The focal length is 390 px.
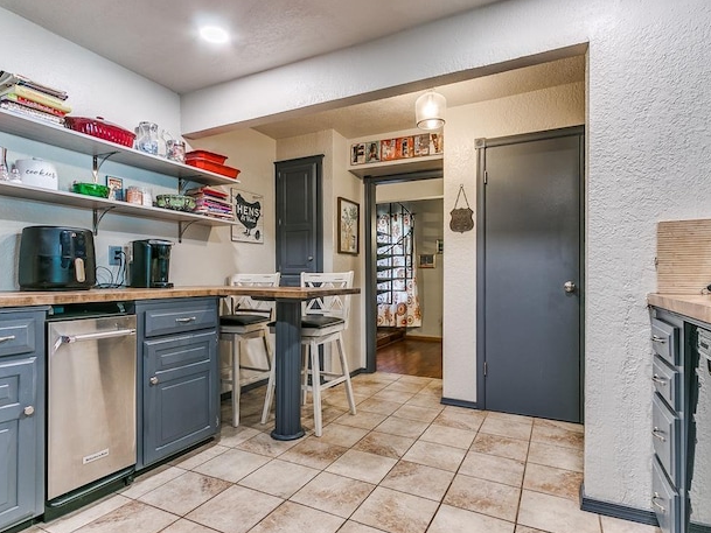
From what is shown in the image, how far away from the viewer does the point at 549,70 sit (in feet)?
8.45

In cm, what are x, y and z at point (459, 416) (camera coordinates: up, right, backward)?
(-112, 77, -288)

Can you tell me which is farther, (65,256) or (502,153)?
(502,153)

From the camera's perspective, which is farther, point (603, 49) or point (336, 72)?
point (336, 72)

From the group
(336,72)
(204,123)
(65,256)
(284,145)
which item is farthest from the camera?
(284,145)

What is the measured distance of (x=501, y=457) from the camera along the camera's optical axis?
2.22m

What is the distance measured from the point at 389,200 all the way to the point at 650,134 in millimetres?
4425

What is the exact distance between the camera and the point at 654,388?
1.59 m

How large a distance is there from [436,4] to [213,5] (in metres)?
1.10

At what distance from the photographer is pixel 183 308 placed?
7.14 feet

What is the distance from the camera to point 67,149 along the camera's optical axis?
2.27 m

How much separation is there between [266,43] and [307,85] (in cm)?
32

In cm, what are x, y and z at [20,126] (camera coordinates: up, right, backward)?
(68, -163, -192)

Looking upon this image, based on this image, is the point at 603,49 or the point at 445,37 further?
the point at 445,37

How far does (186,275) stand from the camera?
3032mm

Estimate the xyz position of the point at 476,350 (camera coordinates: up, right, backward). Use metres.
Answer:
(-0.67, 0.96, -3.07)

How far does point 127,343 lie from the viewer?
189cm

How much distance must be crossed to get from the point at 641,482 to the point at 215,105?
3247 millimetres

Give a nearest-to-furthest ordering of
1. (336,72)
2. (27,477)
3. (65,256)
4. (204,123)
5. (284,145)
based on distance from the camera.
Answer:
(27,477)
(65,256)
(336,72)
(204,123)
(284,145)

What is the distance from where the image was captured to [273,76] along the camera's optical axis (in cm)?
256

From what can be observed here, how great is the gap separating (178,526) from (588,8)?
2820mm

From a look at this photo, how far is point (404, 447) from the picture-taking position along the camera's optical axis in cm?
235

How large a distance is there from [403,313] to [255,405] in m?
3.48
